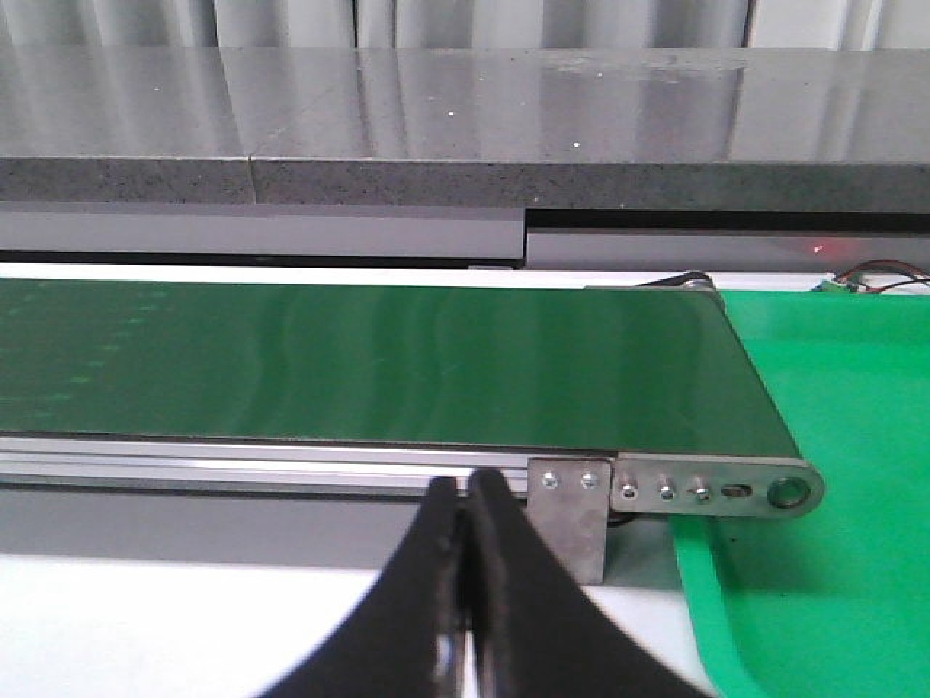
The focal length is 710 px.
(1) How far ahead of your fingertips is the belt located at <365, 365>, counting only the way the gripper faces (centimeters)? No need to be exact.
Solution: Approx. 23 centimeters.
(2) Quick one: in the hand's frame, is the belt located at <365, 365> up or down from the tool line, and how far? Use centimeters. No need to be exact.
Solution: 7 centimeters down.
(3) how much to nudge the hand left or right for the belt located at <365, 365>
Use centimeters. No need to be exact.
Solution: 5 centimeters left.
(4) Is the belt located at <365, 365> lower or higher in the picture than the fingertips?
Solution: Higher.
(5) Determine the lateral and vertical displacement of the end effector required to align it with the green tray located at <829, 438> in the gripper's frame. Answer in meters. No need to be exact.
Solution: 0.20 meters right; 0.13 meters down.
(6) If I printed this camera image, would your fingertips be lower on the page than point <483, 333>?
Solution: Yes.
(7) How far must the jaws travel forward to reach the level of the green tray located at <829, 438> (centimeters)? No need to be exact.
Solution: Approx. 26 centimeters.
